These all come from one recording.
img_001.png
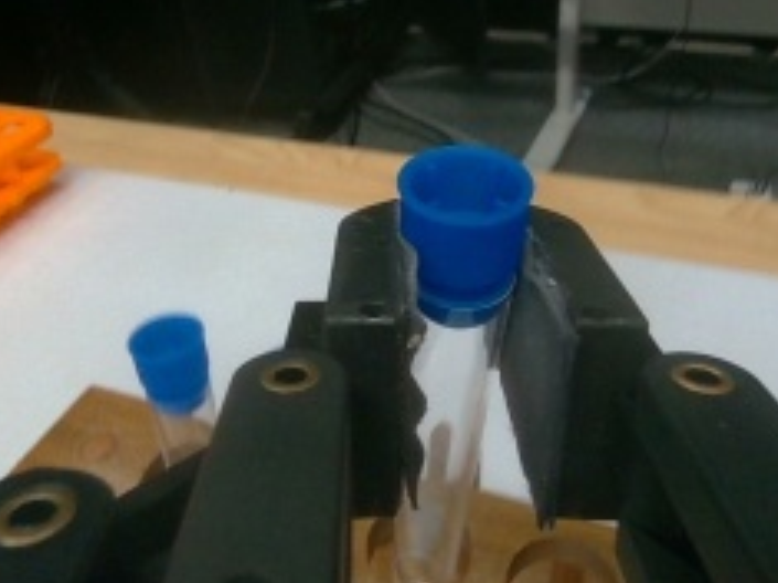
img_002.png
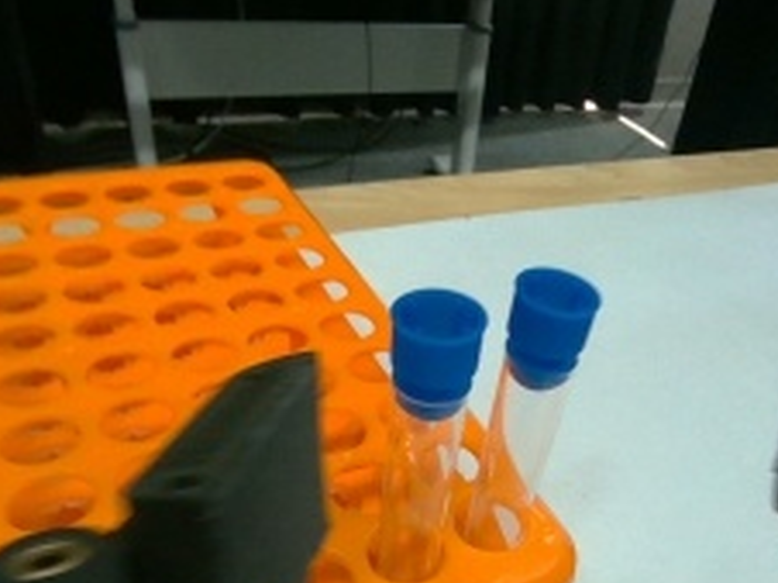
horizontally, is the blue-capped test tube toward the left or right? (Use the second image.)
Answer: right
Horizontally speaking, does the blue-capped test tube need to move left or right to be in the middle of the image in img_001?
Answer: right
